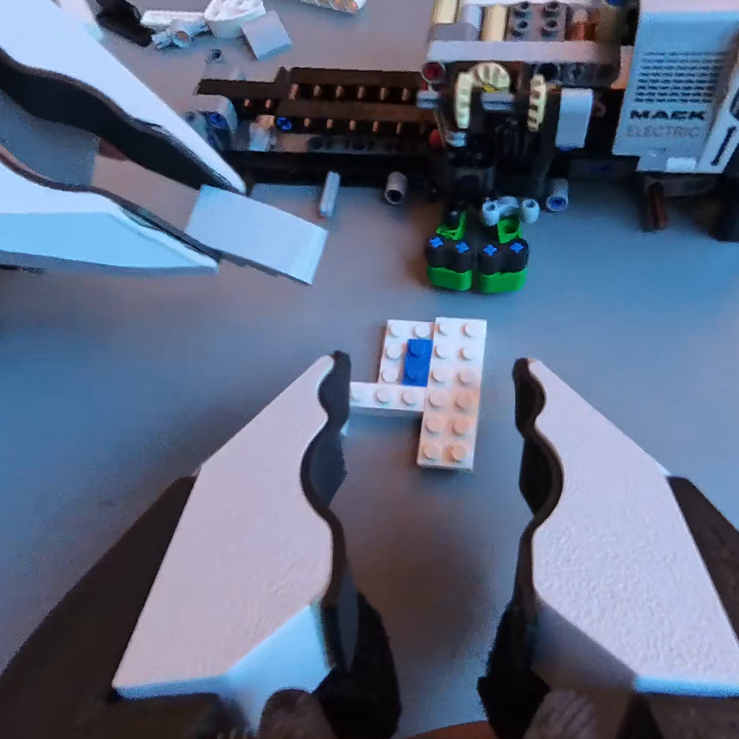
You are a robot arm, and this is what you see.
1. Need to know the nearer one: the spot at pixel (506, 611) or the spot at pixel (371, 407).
The spot at pixel (506, 611) is in front.
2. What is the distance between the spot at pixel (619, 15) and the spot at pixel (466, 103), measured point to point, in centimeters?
I'd say 4.6 centimetres.
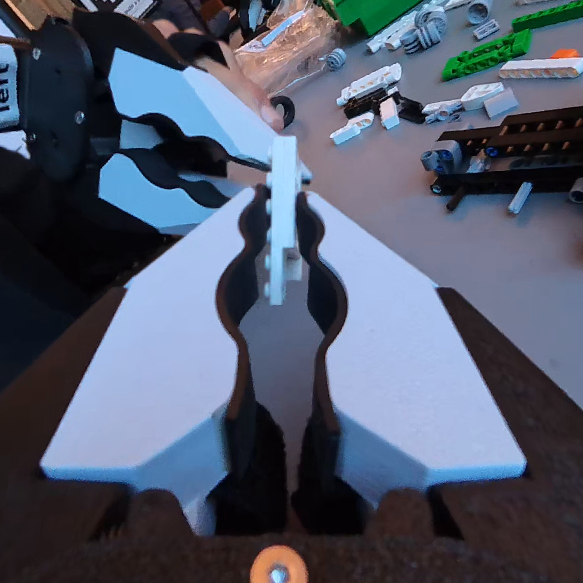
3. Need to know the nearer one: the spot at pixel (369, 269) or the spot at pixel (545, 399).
The spot at pixel (545, 399) is in front.
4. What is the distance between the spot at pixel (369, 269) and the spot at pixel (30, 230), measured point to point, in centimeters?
I'd say 34.8 centimetres.
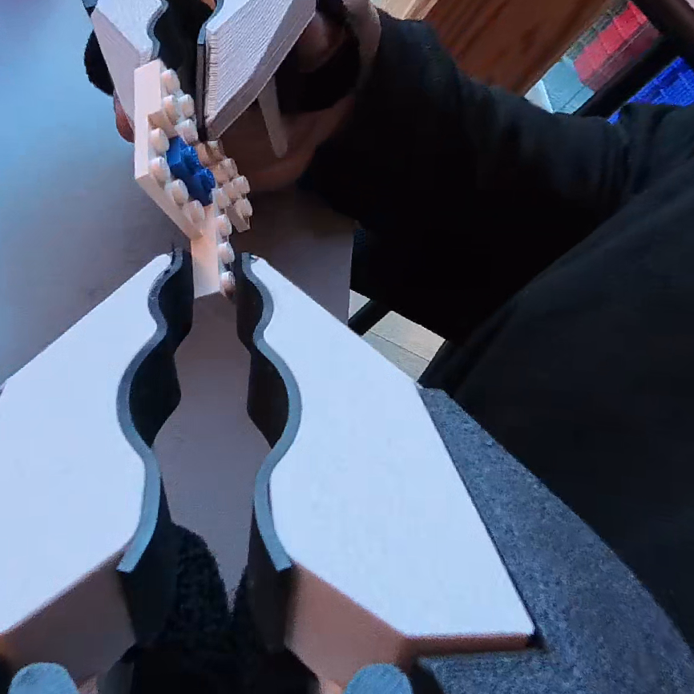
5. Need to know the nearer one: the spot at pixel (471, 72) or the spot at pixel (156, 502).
The spot at pixel (156, 502) is in front.
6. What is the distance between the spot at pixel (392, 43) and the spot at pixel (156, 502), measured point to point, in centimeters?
I'd say 28.1 centimetres.
